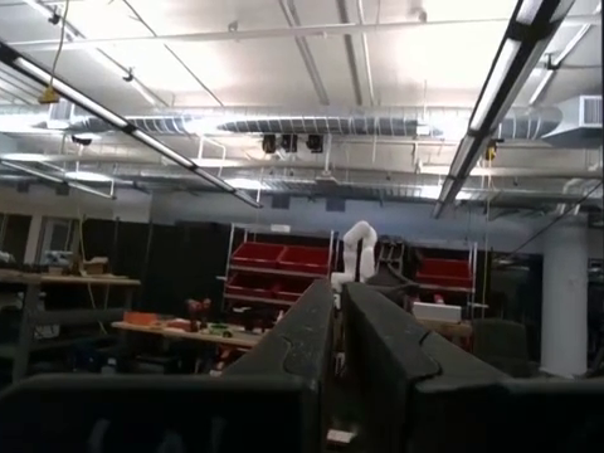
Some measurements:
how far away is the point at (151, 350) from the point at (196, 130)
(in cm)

About 201.7 centimetres

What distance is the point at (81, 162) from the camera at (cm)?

About 499.8 centimetres

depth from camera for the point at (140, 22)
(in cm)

About 294.2 centimetres

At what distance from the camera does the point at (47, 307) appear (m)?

About 3.537 metres

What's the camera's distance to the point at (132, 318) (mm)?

About 3215 millimetres

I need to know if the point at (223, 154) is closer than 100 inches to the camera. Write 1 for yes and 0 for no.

0

